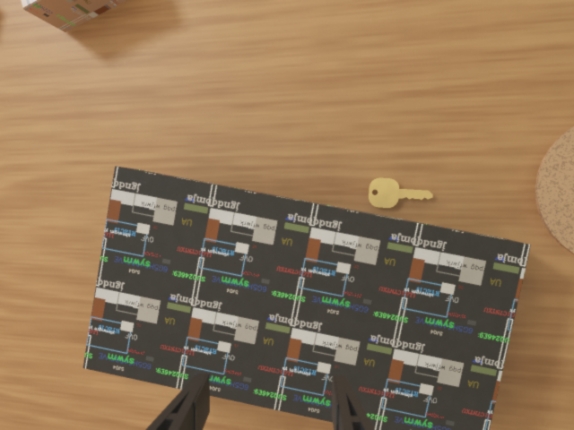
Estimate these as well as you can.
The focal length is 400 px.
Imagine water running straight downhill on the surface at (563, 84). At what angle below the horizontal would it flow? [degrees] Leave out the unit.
0
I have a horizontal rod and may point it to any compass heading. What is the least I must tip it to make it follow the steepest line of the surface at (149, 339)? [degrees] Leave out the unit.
8
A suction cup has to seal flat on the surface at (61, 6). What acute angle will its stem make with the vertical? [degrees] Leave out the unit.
90
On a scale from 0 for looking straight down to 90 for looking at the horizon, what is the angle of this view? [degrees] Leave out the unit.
14
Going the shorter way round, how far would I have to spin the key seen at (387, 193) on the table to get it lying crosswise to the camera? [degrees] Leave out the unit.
4
